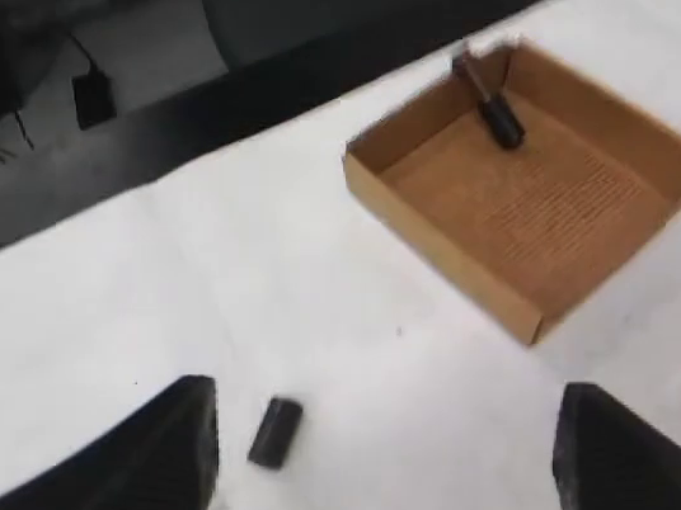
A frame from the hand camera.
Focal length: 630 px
Question: I'm curious how wide the loose sleeve near [276, 430] is.
Answer: 0.7 in.

Question: What's the distance to the box near [432, 250] from the camera position?
(1) 26.4 in (2) 14.0 in
Answer: 2

Question: Sanity check: how long is the loose sleeve near [276, 430] really?
(1) 1.4 in (2) 0.7 in
Answer: 1

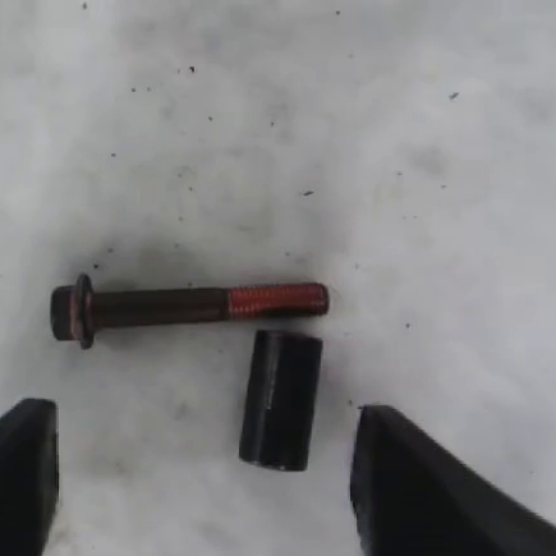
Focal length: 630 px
Question: I'm curious how wide the short black sleeve near [281, 400] is.
Answer: 0.7 in.

Question: What's the distance to the loose bolt near [187, 308] from the camera position?
(1) 6.7 in (2) 3.5 in
Answer: 1

Question: Sanity check: how long is the short black sleeve near [281, 400] really?
(1) 1.4 in (2) 0.8 in
Answer: 1

